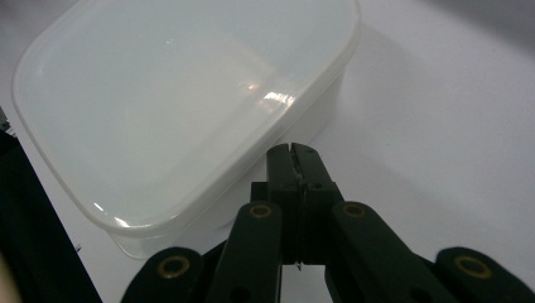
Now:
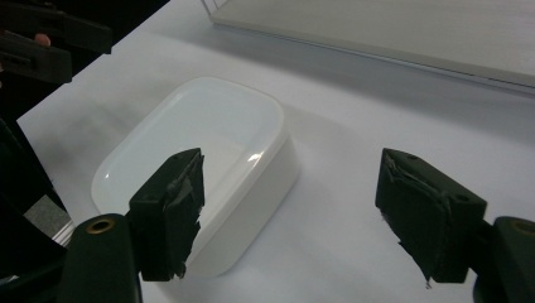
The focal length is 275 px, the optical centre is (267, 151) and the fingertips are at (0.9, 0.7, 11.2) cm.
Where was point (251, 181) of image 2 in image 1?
[276, 135]
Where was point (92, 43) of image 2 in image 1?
out of view
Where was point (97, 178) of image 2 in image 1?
[23, 74]
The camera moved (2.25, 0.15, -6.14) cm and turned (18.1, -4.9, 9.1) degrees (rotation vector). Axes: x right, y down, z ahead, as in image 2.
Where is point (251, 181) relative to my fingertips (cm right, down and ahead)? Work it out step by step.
Same point in image 1: (276, 135)
Lens distortion: small
Without the rotation = (276, 135) rotated by (-18.1, 4.9, -9.1) degrees = (305, 220)
Parallax in x = 305 - 251 = 54 px
Pixels from centre = 305 - 267 = 38 px
Depth = (focal length × move right - pixels from centre × move ahead) / parallax = (275 × 2.25 - 38 × (-6.14)) / 54 = (618.75 - (-233.32)) / 54 = 852.07 / 54 = 15.8 cm
Right of the camera = (x - centre x) × depth / focal length = (251 - 267) × 15.8 / 275 = -0.9 cm
Down from the camera = (y - centre y) × depth / focal length = (181 - 151) × 15.8 / 275 = 1.7 cm
Offset = (right, down, depth) - fingertips = (-0.9, 1.7, 15.8) - (0.9, 0.7, 11.2) = (-1.8, 1.0, 4.6) cm
Would the fingertips close on that exact spot? no
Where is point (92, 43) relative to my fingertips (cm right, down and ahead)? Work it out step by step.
Same point in image 1: out of view, so can't triangulate
Depth ≈ 25.0 cm
Right of the camera = (x - centre x) × depth / focal length = (92 - 267) × 25.0 / 275 = -15.9 cm
Down from the camera = (y - centre y) × depth / focal length = (43 - 151) × 25.0 / 275 = -9.8 cm
Offset = (right, down, depth) - fingertips = (-15.9, -9.8, 25.0) - (0.9, 0.7, 11.2) = (-16.8, -10.5, 13.8) cm
Would the fingertips close on that exact spot? no
